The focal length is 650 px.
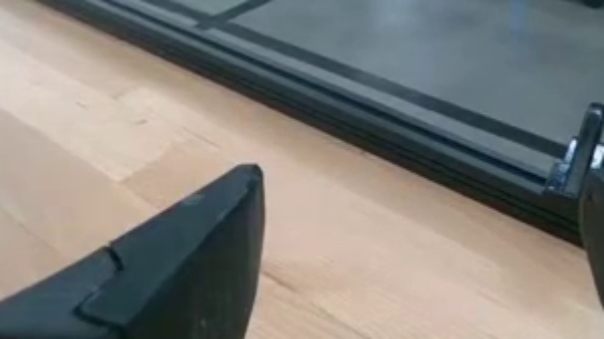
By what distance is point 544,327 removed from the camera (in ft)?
0.830

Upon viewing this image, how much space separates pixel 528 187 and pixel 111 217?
19.8 centimetres

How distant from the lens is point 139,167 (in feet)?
1.126

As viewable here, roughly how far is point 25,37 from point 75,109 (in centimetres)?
11.2

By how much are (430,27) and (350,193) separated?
6.919 feet

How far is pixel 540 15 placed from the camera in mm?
2411

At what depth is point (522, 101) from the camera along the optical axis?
1.935 m

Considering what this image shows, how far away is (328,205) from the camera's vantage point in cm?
31.5

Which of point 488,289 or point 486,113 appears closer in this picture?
point 488,289

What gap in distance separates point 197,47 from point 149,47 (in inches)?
1.70

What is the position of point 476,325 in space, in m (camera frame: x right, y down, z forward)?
(0.069, 0.061, 0.256)

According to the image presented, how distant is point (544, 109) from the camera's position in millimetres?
1908

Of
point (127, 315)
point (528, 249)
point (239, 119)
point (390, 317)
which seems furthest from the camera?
point (239, 119)

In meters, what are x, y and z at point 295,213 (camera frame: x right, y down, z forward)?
(-0.002, 0.020, 0.311)

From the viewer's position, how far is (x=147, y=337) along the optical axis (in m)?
0.066

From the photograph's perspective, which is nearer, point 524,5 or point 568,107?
point 568,107

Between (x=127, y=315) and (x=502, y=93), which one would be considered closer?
(x=127, y=315)

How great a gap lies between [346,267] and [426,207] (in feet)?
0.179

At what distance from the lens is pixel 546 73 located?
2065 mm

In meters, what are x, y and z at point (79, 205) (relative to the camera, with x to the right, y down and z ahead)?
(-0.105, 0.016, 0.322)

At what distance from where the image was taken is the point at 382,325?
0.846ft

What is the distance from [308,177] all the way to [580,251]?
0.135m

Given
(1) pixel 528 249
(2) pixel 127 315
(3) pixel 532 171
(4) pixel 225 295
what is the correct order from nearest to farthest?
(2) pixel 127 315 → (4) pixel 225 295 → (1) pixel 528 249 → (3) pixel 532 171
